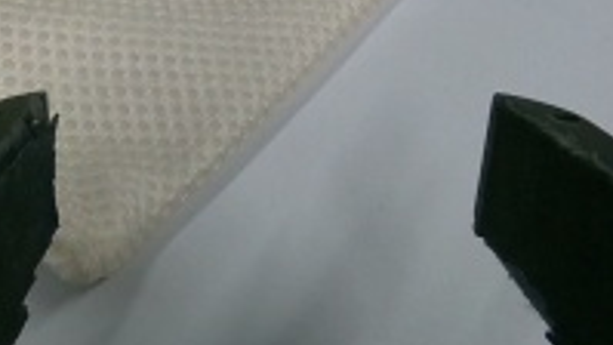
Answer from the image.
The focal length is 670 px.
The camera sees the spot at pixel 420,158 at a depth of 6.4 inches.
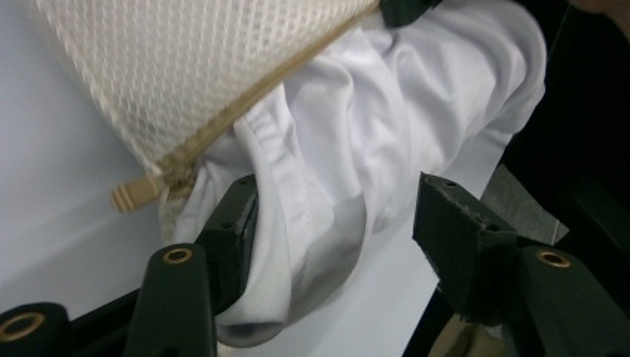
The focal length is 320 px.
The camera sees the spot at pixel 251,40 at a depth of 4.9 inches.
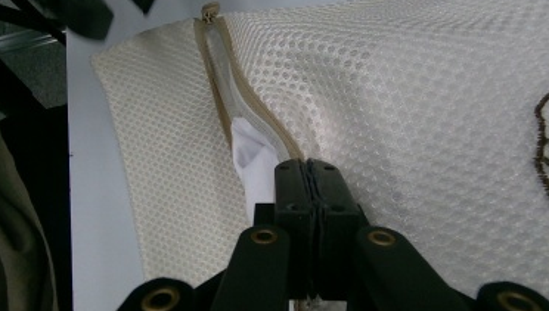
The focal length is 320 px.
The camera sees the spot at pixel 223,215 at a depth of 7.6 inches.
